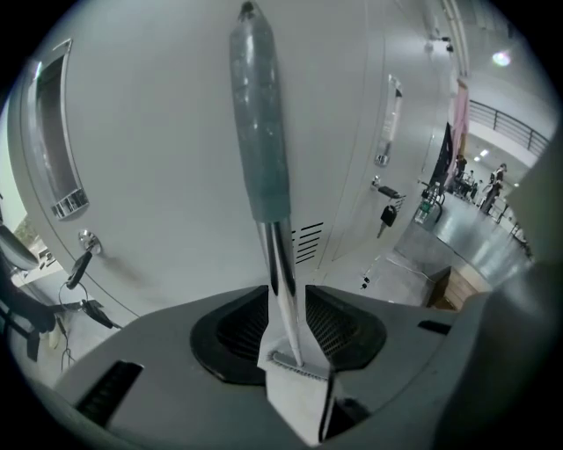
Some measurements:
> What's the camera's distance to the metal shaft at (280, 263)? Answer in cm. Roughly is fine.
9
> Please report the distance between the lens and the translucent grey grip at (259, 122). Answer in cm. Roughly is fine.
6
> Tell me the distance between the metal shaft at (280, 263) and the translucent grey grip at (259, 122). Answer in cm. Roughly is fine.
8
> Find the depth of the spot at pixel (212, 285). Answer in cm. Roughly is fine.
11
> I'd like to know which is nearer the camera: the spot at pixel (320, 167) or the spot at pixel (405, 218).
spot at pixel (320, 167)
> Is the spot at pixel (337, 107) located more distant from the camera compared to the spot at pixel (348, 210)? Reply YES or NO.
NO
